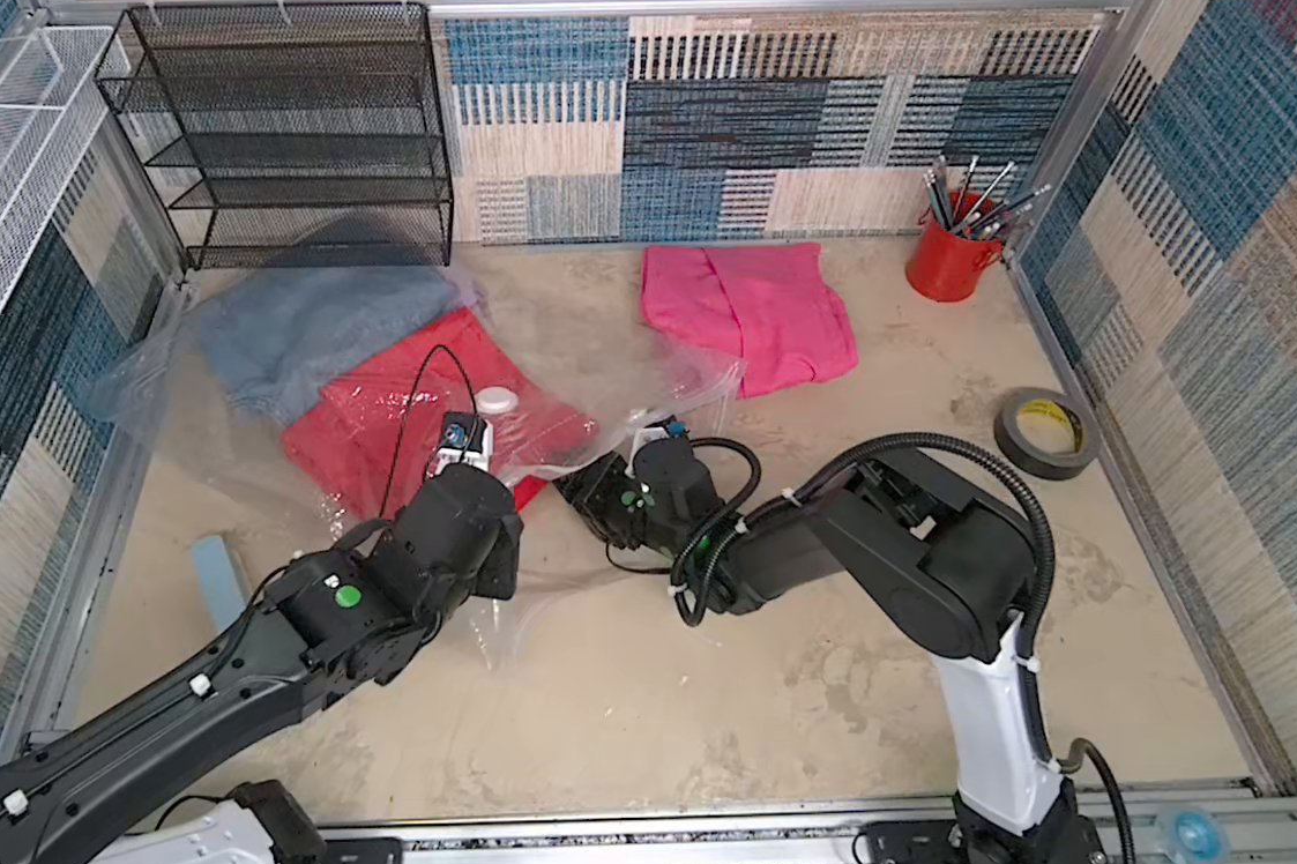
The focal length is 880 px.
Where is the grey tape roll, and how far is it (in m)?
(1044, 422), 1.034 m
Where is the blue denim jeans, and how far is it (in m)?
(278, 335), 1.050 m
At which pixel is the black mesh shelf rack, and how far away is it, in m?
(268, 133), 1.115 m
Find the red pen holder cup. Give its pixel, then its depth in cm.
(960, 236), 107.3 cm
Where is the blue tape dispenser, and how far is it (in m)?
(1201, 838), 0.771 m
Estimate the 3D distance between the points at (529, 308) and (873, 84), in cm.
50.9
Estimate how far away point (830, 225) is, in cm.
126.3
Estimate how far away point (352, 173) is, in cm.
116.1
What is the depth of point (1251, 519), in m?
0.85
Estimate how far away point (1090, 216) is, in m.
1.10
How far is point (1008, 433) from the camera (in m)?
1.01
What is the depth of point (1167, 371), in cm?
96.9
